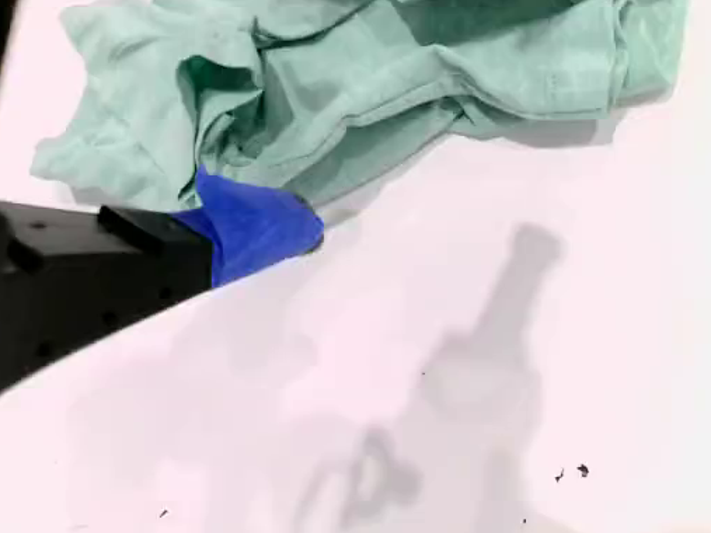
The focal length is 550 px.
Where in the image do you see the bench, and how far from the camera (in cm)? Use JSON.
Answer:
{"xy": [588, 340], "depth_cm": 16.4}

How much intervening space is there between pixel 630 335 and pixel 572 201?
1.66 inches

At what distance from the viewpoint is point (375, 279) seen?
209 mm

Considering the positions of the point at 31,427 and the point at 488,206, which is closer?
the point at 488,206

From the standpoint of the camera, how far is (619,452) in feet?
0.52

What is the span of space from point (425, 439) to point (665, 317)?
8.7 centimetres

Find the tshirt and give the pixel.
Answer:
[448,44]

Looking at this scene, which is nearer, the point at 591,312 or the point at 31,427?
the point at 591,312

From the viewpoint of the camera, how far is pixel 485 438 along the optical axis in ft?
0.60

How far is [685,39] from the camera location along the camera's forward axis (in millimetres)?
150

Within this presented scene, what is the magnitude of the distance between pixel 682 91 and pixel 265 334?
0.575ft

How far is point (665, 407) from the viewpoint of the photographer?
5.96 inches

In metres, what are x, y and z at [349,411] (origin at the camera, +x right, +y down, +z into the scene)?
(-0.002, 0.056, 0.215)

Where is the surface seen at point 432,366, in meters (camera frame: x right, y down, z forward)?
(0.027, 0.035, 0.194)

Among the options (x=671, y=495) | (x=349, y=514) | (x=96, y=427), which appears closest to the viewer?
(x=671, y=495)

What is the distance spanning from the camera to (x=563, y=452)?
0.17 meters

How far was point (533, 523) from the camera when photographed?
0.562 feet

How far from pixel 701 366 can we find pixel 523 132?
83mm

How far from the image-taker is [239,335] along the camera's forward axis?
0.825 feet
